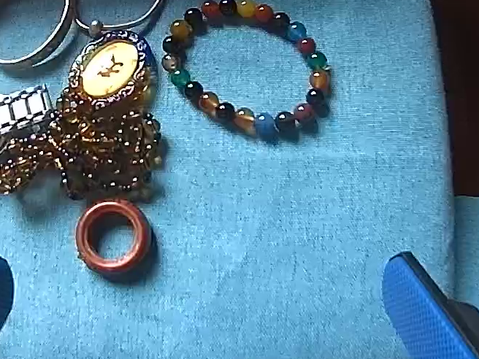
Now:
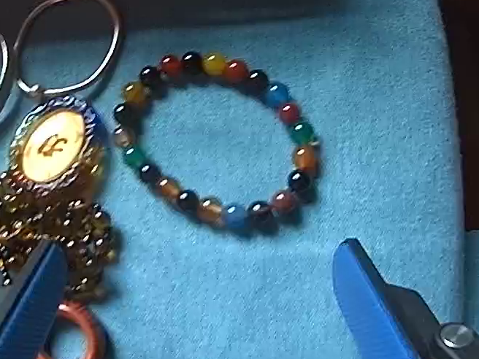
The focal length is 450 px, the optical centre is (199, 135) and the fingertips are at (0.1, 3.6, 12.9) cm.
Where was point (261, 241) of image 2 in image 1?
[285, 146]
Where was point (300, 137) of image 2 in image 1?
[315, 64]
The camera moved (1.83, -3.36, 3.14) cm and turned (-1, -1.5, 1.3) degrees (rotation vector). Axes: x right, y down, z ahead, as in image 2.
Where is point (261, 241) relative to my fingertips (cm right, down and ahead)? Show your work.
Same point in image 1: (285, 146)
Lens distortion: small
Without the rotation = (285, 146) rotated by (1, 1.5, -1.3) degrees = (297, 136)
Parallax in y = 136 - 241 = -105 px
Pixels from centre = 136 - 135 = 1 px
Depth = (focal length * move down - pixels from centre * move ahead) / parallax = (450 * (-3.36) - 1 * 3.14) / (-105) = (-1512 - 3.14) / (-105) = -1515.14 / (-105) = 14.4 cm
Right of the camera = (x - centre x) * depth / focal length = (261 - 199) * 14.4 / 450 = 2.0 cm
Down from the camera = (y - centre y) * depth / focal length = (241 - 135) * 14.4 / 450 = 3.4 cm
Offset = (right, down, depth) - fingertips = (2.0, 3.4, 14.4) - (0.1, 3.6, 12.9) = (1.9, -0.2, 1.5) cm
Between the fingers? maybe
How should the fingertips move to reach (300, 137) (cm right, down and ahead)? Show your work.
Same point in image 1: (315, 64)
Lens distortion: small
Without the rotation = (315, 64) rotated by (1, 1.5, -1.3) degrees = (326, 53)
Parallax in y = 53 - 137 = -84 px
Pixels from centre = 53 - 135 = -82 px
Depth = (focal length * move down - pixels from centre * move ahead) / parallax = (450 * (-3.36) - (-82) * 3.14) / (-84) = (-1512 - (-257.48)) / (-84) = -1254.52 / (-84) = 14.9 cm
Right of the camera = (x - centre x) * depth / focal length = (300 - 199) * 14.9 / 450 = 3.3 cm
Down from the camera = (y - centre y) * depth / focal length = (137 - 135) * 14.9 / 450 = 0.1 cm
Offset = (right, down, depth) - fingertips = (3.3, 0.1, 14.9) - (0.1, 3.6, 12.9) = (3.2, -3.5, 2.0) cm
Between the fingers? no
